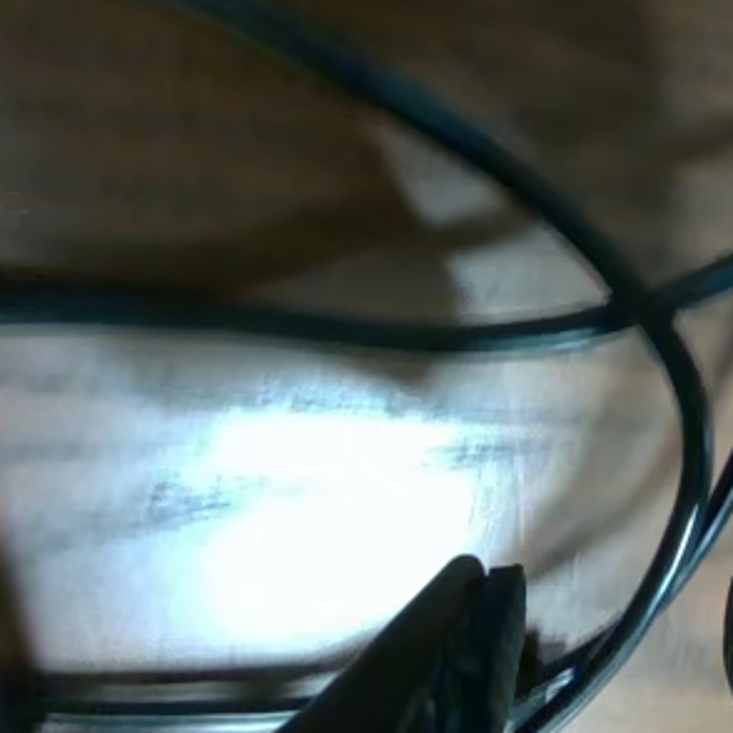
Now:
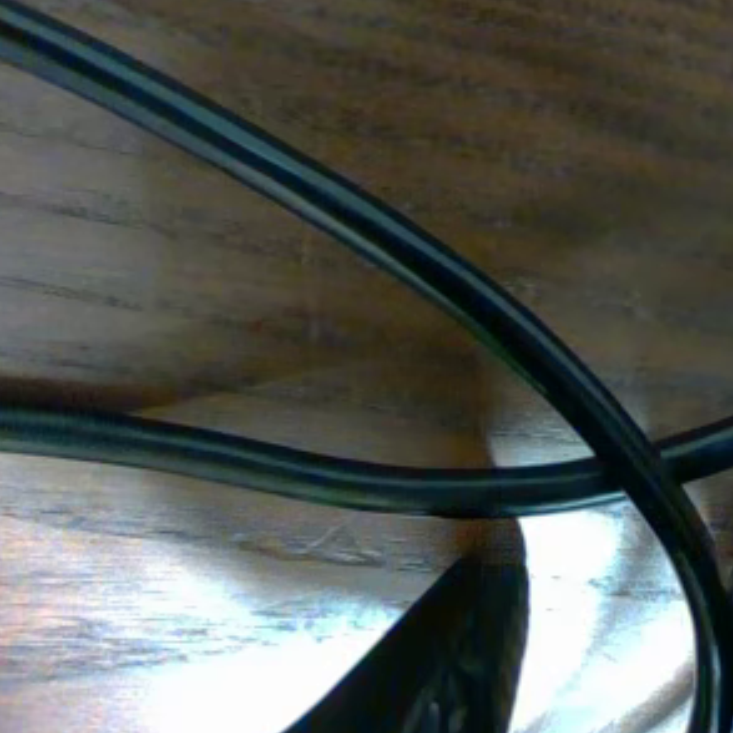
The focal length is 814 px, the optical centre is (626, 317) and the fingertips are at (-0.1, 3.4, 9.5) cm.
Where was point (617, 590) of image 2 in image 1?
[594, 421]
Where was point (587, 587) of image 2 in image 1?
[568, 421]
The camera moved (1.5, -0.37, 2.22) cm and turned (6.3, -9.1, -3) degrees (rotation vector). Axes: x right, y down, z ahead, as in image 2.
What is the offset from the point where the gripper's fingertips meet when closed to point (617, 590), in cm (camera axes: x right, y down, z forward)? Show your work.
Same point in image 1: (594, 421)
Lens distortion: small
Corrected for the turn = (594, 421) rotated by (-6.3, 9.1, 3) degrees = (717, 516)
Parallax in x = 717 - 617 = 100 px
Pixels from centre = 717 - 626 = 91 px
Depth = (focal length · move right - pixels from centre · move ahead) / parallax = (814 · 1.5 - 91 · 2.22) / 100 = (1221 - 202.02) / 100 = 1018.98 / 100 = 10.2 cm
Right of the camera = (x - centre x) · depth / focal length = (617 - 626) · 10.2 / 814 = -0.1 cm
Down from the camera = (y - centre y) · depth / focal length = (590 - 317) · 10.2 / 814 = 3.4 cm
From the fingertips = (right, down, depth) - fingertips = (-0.1, 3.4, 10.2) - (-0.1, 3.4, 9.5) = (0.0, 0.0, 0.7) cm
Between the fingers? maybe
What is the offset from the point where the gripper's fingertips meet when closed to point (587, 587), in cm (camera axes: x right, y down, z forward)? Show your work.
Same point in image 1: (568, 421)
Lens distortion: small
Corrected for the turn = (568, 421) rotated by (-6.3, 9.1, 3) degrees = (690, 514)
Parallax in x = 690 - 587 = 103 px
Pixels from centre = 690 - 626 = 64 px
Depth = (focal length · move right - pixels from centre · move ahead) / parallax = (814 · 1.5 - 64 · 2.22) / 103 = (1221 - 142.08) / 103 = 1078.92 / 103 = 10.5 cm
Right of the camera = (x - centre x) · depth / focal length = (587 - 626) · 10.5 / 814 = -0.5 cm
Down from the camera = (y - centre y) · depth / focal length = (587 - 317) · 10.5 / 814 = 3.5 cm
From the fingertips = (right, down, depth) - fingertips = (-0.5, 3.5, 10.5) - (-0.1, 3.4, 9.5) = (-0.4, 0.1, 1.0) cm
Between the fingers? maybe
